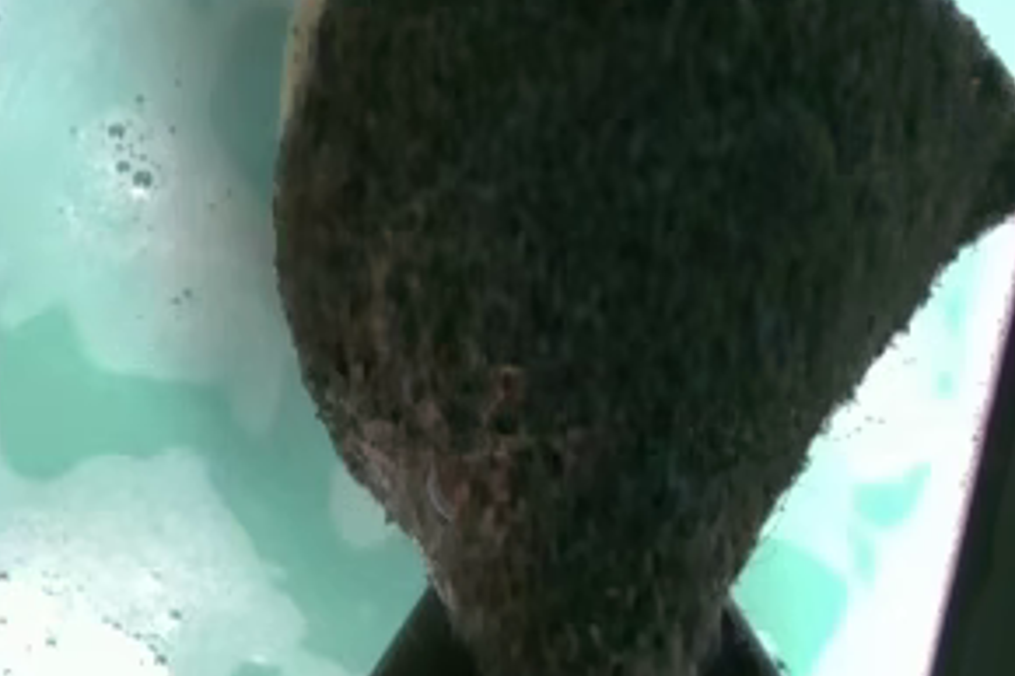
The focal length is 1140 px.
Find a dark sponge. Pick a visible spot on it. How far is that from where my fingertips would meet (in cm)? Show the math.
Where the fingertips would meet: pixel (565, 594), depth ≈ 9.5 cm
Dark sponge: pixel (663, 134), depth ≈ 7.1 cm
Ahead = object depth - fingertip depth = 7.1 - 9.5 = -2.4 cm
Right of the fingertips ≈ 0.6 cm
Down from the fingertips ≈ -3.7 cm
Distance = √(ahead² + right² + down²) = √((-2.4)² + 0.6² + (-3.7)²) = 4.5 cm
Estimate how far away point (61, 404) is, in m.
0.159
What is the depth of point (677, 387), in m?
0.070
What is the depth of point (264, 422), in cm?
16.5
